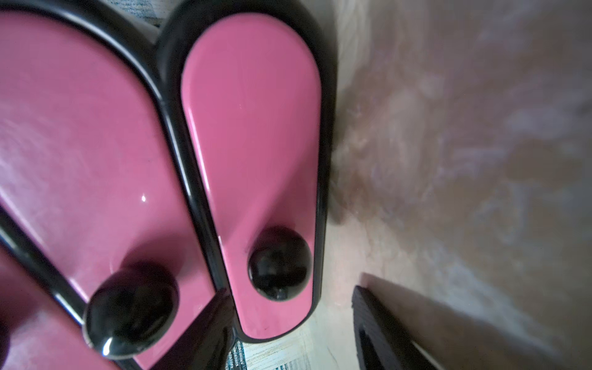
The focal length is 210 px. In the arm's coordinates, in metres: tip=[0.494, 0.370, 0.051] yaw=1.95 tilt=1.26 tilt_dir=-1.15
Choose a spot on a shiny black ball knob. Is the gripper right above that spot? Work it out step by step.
Shiny black ball knob: pixel (280, 260)
Going straight down, the gripper lands at: (293, 301)
Offset right in the picture ≈ -0.004 m
Offset up in the picture ≈ 0.023 m
Picture right, in the arm's axes = (cos(yaw), sin(yaw)) = (cos(1.95), sin(1.95)) = (-0.370, 0.929)
Picture up, in the arm's axes = (-sin(yaw), cos(yaw)) = (-0.929, -0.370)
Move = offset right × picture right + offset up × picture up = -0.004 × (-0.370, 0.929) + 0.023 × (-0.929, -0.370) = (-0.020, -0.012) m
Goal = tip + move = (0.494, 0.370) + (-0.020, -0.012) = (0.474, 0.358) m
Distance to move = √((-0.020)² + (-0.012)²) = 0.023 m
Lined up (within 0.02 m)? 0.023 ≥ 0.02, so no
